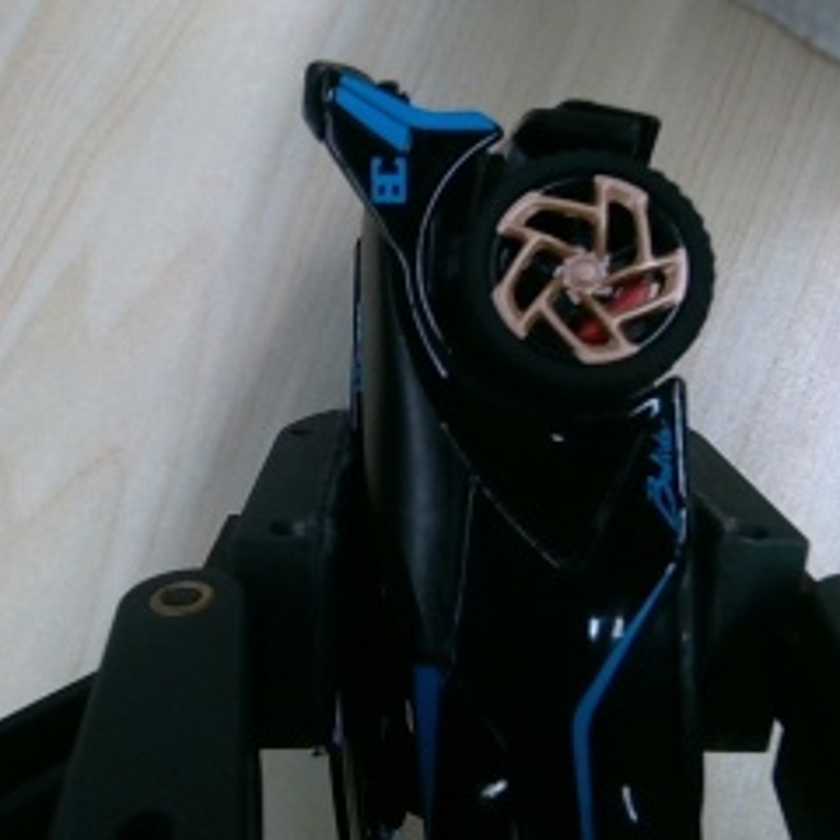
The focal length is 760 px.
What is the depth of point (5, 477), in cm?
14.0
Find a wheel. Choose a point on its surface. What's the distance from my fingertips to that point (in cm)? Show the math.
Where the fingertips would meet: at (481, 470), depth ≈ 11.4 cm
Wheel: at (582, 278), depth ≈ 6.9 cm
Forward = object depth − fingertip depth = 6.9 − 11.4 = -4.5 cm
Right of the fingertips ≈ 0.5 cm
Down from the fingertips ≈ -2.0 cm
Straight-line distance = √(forward² + right² + down²) = √((-4.5)² + 0.5² + (-2.0)²) = 4.9 cm
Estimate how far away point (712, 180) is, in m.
0.129
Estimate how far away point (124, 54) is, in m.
0.147
